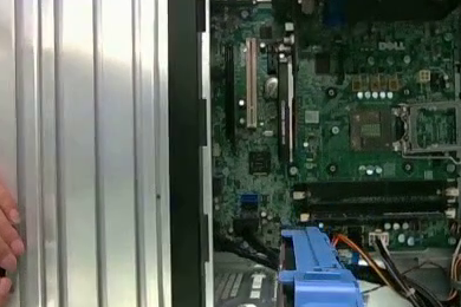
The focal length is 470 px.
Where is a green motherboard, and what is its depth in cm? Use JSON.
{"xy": [370, 125], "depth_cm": 46.5}
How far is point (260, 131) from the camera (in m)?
0.46
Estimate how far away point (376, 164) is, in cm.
46.6
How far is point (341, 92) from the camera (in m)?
0.47
